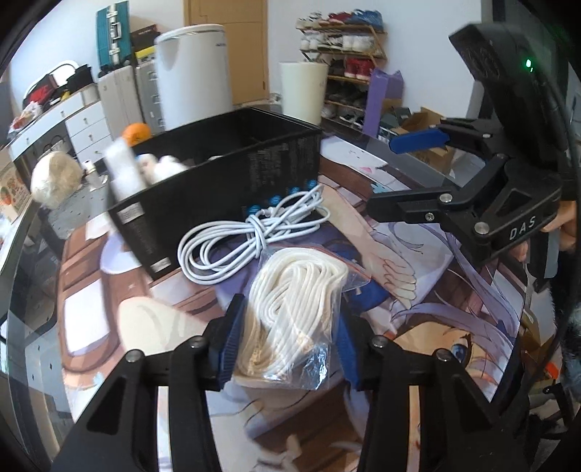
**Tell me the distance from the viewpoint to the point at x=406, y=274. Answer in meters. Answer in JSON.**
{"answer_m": 0.160}

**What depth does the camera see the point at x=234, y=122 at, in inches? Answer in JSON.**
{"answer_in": 9.1}

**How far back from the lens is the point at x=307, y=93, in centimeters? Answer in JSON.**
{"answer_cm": 31.1}

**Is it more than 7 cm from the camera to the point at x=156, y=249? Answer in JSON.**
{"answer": true}

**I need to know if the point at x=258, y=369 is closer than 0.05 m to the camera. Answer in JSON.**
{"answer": false}

